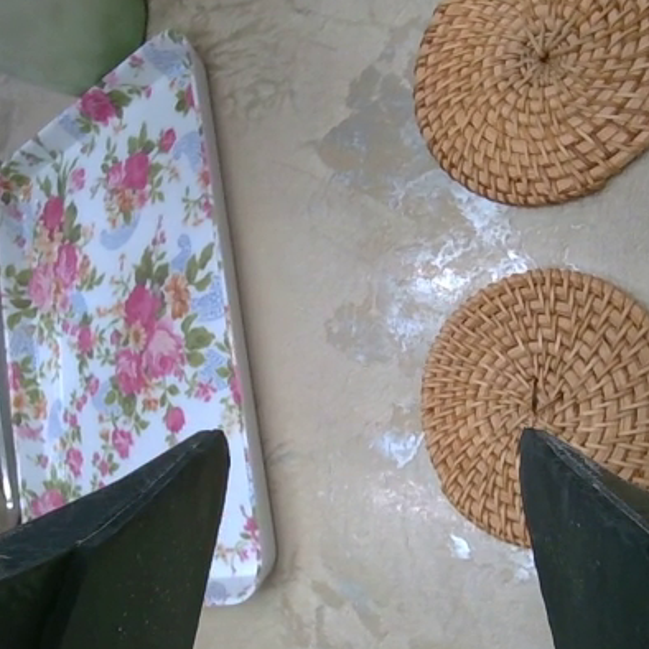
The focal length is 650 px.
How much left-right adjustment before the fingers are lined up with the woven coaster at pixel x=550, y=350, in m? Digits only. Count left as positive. -0.063
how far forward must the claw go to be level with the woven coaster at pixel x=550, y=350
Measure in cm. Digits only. 6.9
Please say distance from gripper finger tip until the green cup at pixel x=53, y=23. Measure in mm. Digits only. 320
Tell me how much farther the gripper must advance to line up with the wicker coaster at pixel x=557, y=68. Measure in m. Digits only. 0.146
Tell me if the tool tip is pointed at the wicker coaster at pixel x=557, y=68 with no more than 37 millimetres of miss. no
